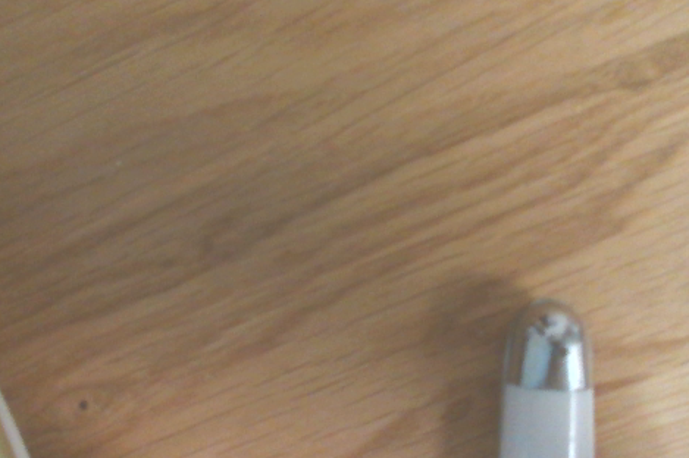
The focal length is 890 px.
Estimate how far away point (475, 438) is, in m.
0.143
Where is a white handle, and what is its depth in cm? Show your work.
Position in the image: (545, 441)
Edges: (500, 428), (594, 428)
Size in pixels = 594 - 500 = 94 px
Real size ≈ 1.4 cm
Distance = focal length × real size / size in pixels = 890 × 1.4 / 94 = 13.3 cm
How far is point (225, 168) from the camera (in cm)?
14.2
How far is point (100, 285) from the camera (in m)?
0.143
